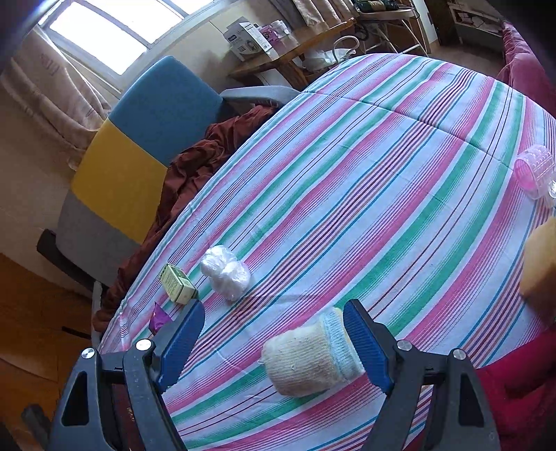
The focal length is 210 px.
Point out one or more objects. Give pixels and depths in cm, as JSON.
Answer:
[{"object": "cream knitted sock", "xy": [309, 359], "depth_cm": 12.6}]

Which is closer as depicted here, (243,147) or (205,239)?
(205,239)

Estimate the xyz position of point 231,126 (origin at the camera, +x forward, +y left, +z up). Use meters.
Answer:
(0.532, 0.118, 0.326)

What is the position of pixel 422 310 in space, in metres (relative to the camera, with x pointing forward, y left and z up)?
(0.129, -0.114, -0.053)

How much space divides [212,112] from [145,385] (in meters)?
0.930

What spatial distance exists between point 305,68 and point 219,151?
611 mm

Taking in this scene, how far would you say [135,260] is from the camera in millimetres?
444

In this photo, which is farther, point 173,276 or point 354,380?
point 173,276

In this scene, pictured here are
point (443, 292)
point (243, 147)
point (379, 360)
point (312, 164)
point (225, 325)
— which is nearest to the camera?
point (379, 360)

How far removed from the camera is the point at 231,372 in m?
0.201

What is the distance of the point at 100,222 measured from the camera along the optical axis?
0.758m

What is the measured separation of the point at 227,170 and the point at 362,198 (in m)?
0.268

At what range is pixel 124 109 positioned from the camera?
592mm

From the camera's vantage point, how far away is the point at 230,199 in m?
0.332

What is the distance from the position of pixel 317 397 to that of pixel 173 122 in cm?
94.4

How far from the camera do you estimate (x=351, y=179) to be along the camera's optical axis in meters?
0.219

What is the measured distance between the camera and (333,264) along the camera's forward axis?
0.636 ft

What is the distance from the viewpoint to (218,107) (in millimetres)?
737
